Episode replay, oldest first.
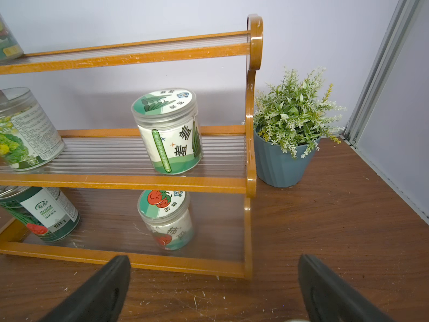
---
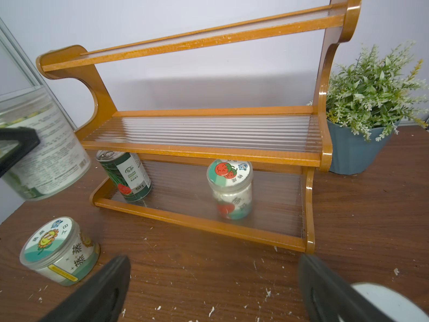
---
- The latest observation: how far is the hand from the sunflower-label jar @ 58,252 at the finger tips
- 12.8 inches
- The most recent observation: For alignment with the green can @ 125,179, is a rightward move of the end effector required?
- nope
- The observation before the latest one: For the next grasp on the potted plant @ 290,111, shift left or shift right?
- right
